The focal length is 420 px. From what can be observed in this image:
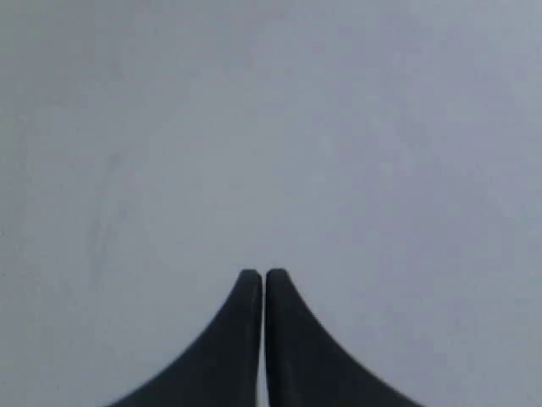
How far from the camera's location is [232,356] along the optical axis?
0.07m

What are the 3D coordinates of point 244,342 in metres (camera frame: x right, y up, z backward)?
(-0.005, -0.029, -0.079)

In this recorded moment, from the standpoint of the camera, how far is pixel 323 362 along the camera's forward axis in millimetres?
72

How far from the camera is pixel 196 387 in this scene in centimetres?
6.3

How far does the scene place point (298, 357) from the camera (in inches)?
2.89

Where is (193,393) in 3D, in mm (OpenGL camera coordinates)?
(-11, -30, -61)

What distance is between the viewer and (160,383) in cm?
6.5

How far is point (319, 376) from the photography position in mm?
67

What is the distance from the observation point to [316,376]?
0.07 meters

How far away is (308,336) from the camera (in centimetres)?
8.1

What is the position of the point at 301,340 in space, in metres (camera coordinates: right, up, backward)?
(0.006, -0.029, -0.080)

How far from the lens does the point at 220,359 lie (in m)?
0.07
